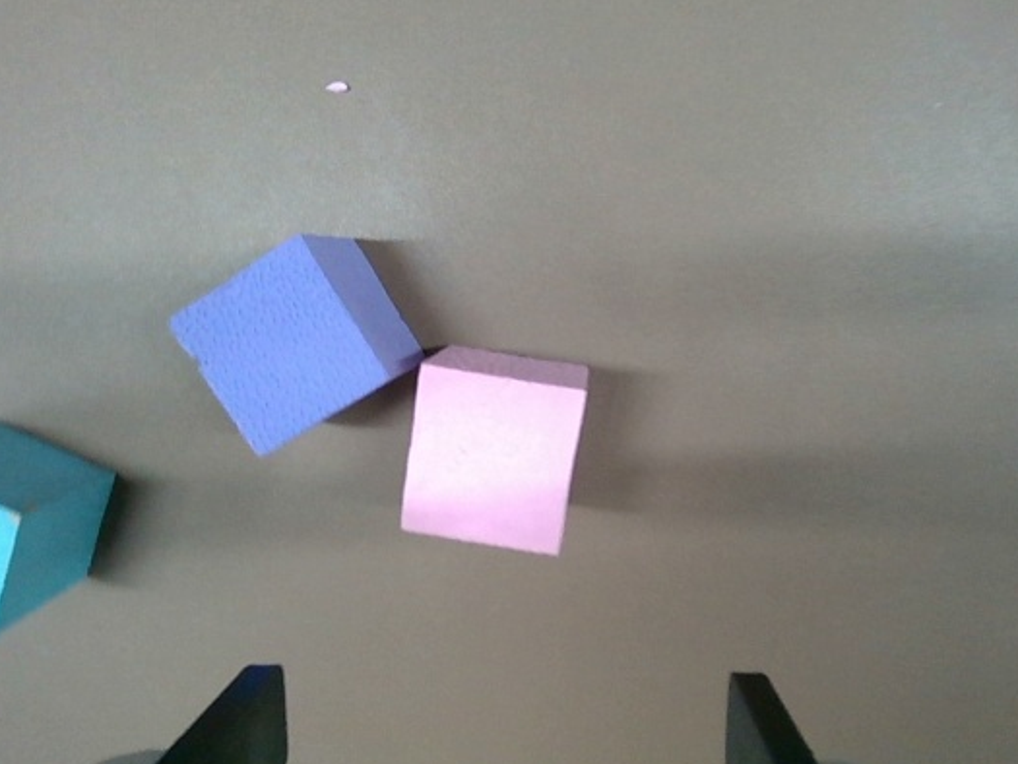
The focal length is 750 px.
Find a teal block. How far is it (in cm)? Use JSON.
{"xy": [6, 526], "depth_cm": 29.2}
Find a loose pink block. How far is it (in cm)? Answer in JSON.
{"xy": [491, 450], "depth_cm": 27.1}
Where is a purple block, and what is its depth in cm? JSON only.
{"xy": [297, 344], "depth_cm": 26.5}
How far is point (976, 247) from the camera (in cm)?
30.0
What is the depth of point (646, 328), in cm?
31.6
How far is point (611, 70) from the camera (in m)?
0.292
